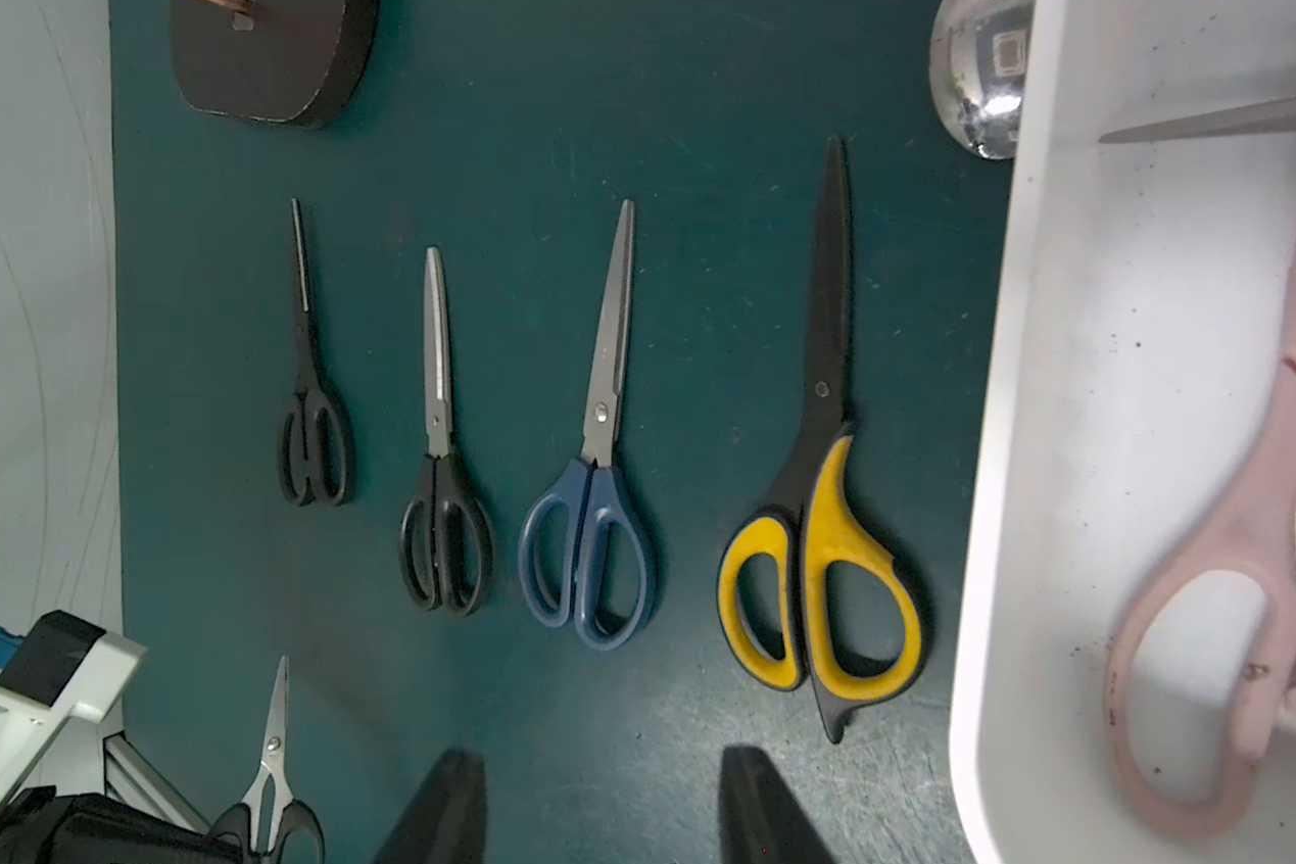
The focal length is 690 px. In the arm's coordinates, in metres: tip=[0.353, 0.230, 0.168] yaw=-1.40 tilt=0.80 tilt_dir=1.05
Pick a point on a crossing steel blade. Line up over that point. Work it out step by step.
Crossing steel blade: pixel (1278, 112)
Spot straight below the gripper: (895, 595)
Gap right in the picture: about 0.083 m
Gap up in the picture: about 0.116 m
Picture right, in the arm's axes = (cos(yaw), sin(yaw)) = (cos(-1.40), sin(-1.40)) = (0.170, -0.985)
Picture up, in the arm's axes = (-sin(yaw), cos(yaw)) = (0.985, 0.170)
Move = gap right * picture right + gap up * picture up = 0.083 * (0.170, -0.985) + 0.116 * (0.985, 0.170) = (0.128, -0.062) m
New position = tip + move = (0.353, 0.230) + (0.128, -0.062) = (0.481, 0.168) m
Distance to move = sqrt(0.128^2 + (-0.062)^2) = 0.142 m
Lined up already (within 0.02 m)? 0.142 >= 0.02, so no
